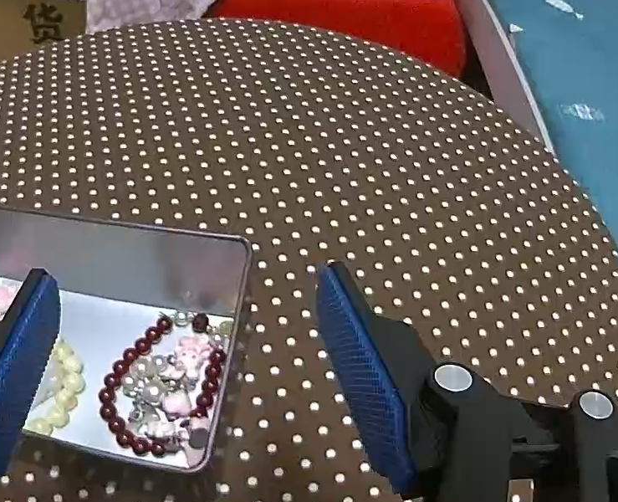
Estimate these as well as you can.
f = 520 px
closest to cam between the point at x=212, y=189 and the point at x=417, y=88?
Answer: It's the point at x=212, y=189.
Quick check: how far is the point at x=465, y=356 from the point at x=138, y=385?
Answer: Around 15.9cm.
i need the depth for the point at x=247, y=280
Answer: Roughly 19.3cm from the viewpoint.
